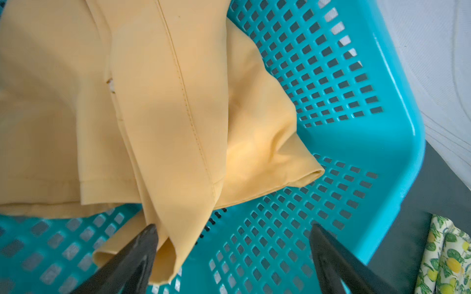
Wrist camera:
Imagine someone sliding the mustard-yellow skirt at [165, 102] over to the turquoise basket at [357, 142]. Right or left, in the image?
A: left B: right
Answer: B: right
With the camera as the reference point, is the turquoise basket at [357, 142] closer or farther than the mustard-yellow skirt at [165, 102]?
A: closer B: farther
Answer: B: farther
